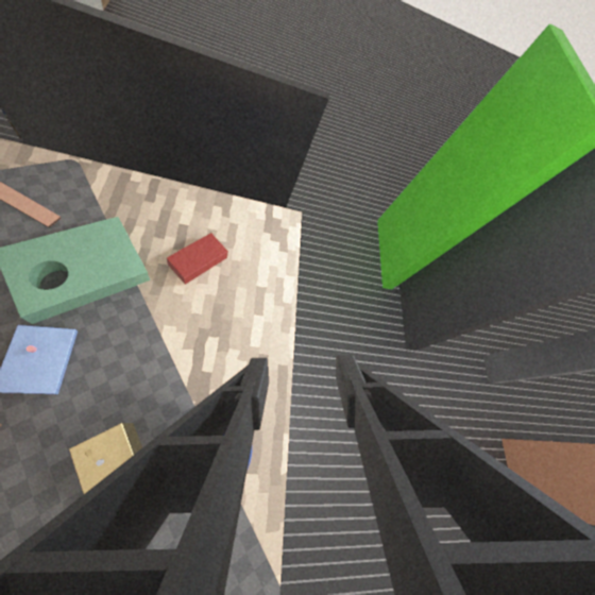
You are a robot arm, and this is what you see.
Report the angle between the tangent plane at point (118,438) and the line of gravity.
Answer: 90 deg.
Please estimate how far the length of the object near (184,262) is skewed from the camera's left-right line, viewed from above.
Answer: 45 deg.
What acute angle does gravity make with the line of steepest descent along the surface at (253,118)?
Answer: 0 deg.
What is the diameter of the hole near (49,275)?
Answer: 1.7in.
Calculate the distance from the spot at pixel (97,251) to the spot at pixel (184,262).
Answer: 4.5in.
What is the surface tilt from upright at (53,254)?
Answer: 90 deg.
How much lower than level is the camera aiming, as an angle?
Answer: 62 deg.
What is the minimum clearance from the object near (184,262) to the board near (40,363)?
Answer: 5.8in.
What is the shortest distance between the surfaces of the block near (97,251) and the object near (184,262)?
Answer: 1.3in.
